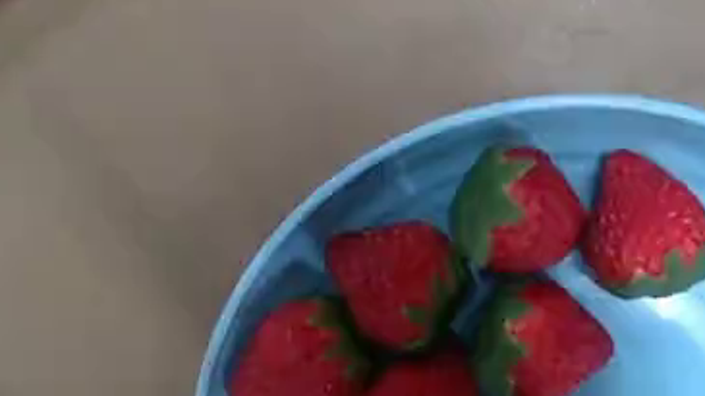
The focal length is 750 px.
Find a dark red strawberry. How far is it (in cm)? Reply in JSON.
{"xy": [651, 246], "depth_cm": 17.0}
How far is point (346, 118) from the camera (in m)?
0.20
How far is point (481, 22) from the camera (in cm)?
19.2
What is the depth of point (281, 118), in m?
0.20
